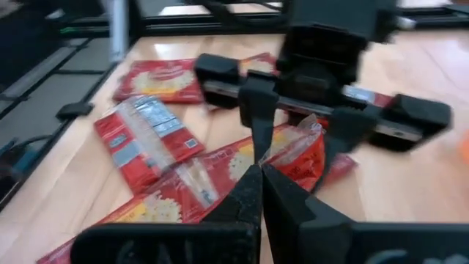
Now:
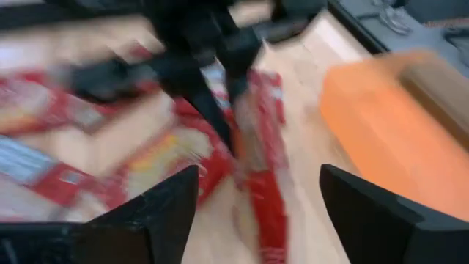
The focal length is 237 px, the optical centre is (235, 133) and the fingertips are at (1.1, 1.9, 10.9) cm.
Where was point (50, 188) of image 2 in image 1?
[174, 145]
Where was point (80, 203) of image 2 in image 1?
[190, 163]
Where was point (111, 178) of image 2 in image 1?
[218, 152]
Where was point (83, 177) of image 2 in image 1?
[198, 145]
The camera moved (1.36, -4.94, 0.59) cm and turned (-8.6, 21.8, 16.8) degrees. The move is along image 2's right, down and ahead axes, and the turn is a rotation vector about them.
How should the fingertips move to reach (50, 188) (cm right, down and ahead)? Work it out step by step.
Match in image 1: (174, 145)
Lens distortion: small
With the camera's turn undone = (174, 145) rotated by (8.6, -21.8, -16.8) degrees = (65, 144)
Shift in y = 144 - 188 = -44 px
Pixels from centre = 144 - 133 = 11 px
Depth = (focal length * move down - pixels from centre * move ahead) / shift = (237 * (-4.94) - 11 * 0.59) / (-44) = (-1170.78 - 6.49) / (-44) = -1177.27 / (-44) = 26.8 cm
Right of the camera ≈ -21.2 cm
Down from the camera ≈ 6.3 cm
From the fingertips = (right, down, depth) - fingertips = (-21.2, 6.3, 26.8) - (1.1, 1.9, 10.9) = (-22.3, 4.4, 15.9) cm
Between the fingers? no
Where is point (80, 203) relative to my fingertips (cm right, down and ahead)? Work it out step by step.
Match in image 1: (190, 163)
Lens distortion: small
With the camera's turn undone = (190, 163) rotated by (8.6, -21.8, -16.8) degrees = (94, 157)
Shift in y = 157 - 203 = -46 px
Pixels from centre = 157 - 133 = 24 px
Depth = (focal length * move down - pixels from centre * move ahead) / shift = (237 * (-4.94) - 24 * 0.59) / (-46) = (-1170.78 - 14.16) / (-46) = -1184.94 / (-46) = 25.8 cm
Right of the camera ≈ -17.1 cm
Down from the camera ≈ 7.7 cm
From the fingertips = (right, down, depth) - fingertips = (-17.1, 7.7, 25.8) - (1.1, 1.9, 10.9) = (-18.2, 5.8, 14.9) cm
Between the fingers? no
